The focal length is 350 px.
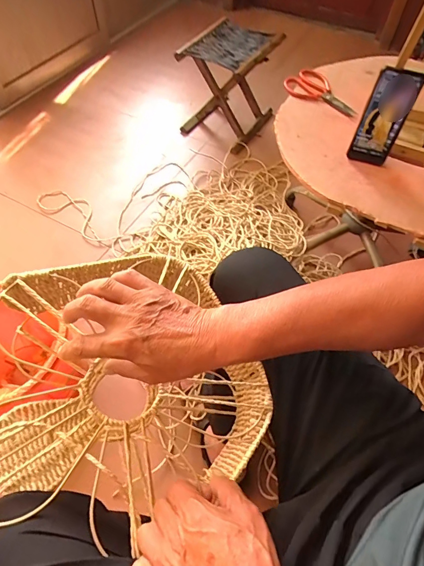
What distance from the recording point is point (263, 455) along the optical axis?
2.438ft

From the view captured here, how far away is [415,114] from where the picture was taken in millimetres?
741

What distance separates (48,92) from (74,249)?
2.878ft

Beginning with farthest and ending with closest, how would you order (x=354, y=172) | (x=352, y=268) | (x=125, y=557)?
(x=352, y=268) → (x=354, y=172) → (x=125, y=557)

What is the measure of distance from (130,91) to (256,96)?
1.783 feet

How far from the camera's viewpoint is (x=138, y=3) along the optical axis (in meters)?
1.360

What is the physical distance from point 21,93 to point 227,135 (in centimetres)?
82.6

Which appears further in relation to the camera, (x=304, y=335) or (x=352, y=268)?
(x=352, y=268)

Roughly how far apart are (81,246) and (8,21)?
2.849 ft

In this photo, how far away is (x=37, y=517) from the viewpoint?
326 millimetres

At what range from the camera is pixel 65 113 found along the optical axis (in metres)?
1.333

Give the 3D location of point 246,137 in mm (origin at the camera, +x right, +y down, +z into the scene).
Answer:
(126, -532, 1269)

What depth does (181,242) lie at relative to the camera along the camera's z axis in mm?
947

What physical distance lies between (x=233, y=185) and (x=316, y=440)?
93.6 centimetres

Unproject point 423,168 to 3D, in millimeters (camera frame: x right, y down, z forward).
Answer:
(415, -224, 683)

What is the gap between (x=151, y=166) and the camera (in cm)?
126.6

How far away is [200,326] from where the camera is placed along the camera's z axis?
0.349 meters

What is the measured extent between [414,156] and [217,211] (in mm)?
519

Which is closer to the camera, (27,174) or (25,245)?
(25,245)

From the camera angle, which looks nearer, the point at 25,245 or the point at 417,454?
the point at 417,454

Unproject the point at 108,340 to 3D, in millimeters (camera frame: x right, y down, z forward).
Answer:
(-99, 55, 336)

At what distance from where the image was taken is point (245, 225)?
3.186ft

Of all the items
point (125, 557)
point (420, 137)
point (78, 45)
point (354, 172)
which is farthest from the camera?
point (78, 45)
